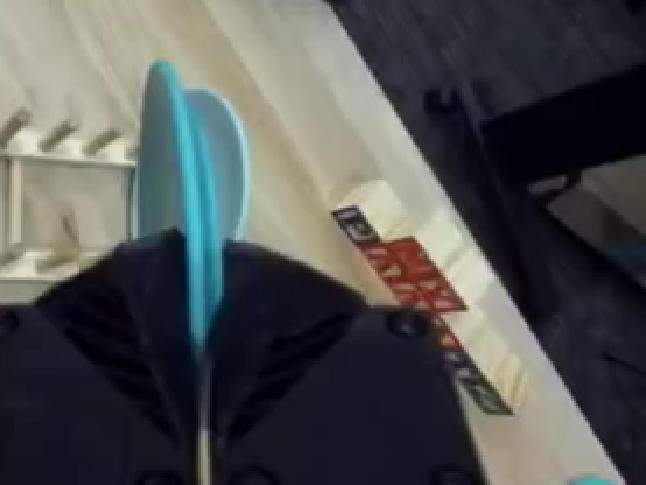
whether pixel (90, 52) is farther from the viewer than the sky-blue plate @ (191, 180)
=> yes
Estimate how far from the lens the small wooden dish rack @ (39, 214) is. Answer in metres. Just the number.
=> 0.443
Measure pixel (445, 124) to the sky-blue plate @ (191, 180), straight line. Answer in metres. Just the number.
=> 1.657
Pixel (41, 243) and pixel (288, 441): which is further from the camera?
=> pixel (41, 243)
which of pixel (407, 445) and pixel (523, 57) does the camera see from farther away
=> pixel (523, 57)
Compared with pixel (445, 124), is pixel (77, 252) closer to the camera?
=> yes
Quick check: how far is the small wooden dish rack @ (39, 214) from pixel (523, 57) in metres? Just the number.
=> 1.690
